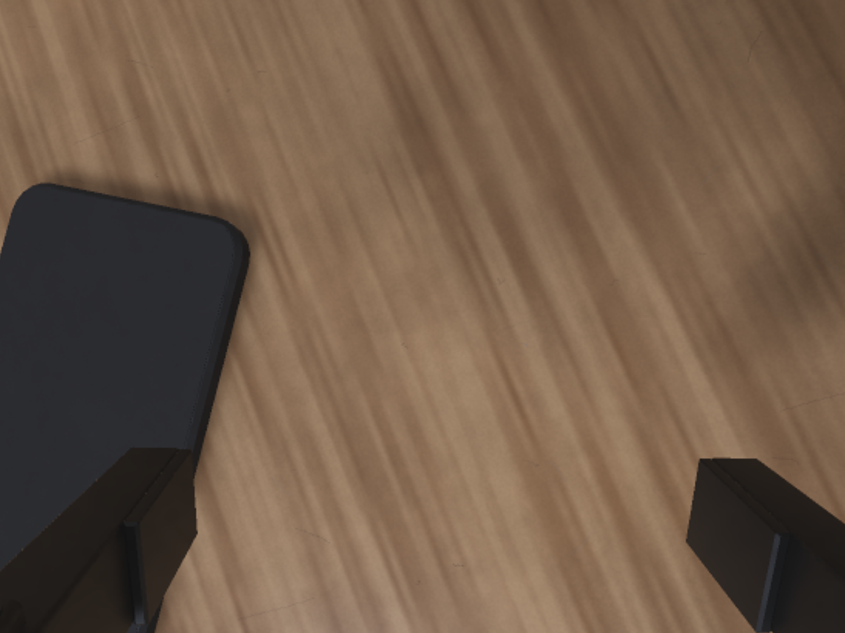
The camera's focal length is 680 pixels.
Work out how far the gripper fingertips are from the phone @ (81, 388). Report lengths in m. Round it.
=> 0.12 m
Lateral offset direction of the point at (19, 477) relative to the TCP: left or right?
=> left
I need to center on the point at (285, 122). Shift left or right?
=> left
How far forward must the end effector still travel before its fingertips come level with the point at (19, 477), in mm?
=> 68 mm
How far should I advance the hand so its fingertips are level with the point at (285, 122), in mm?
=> 99 mm
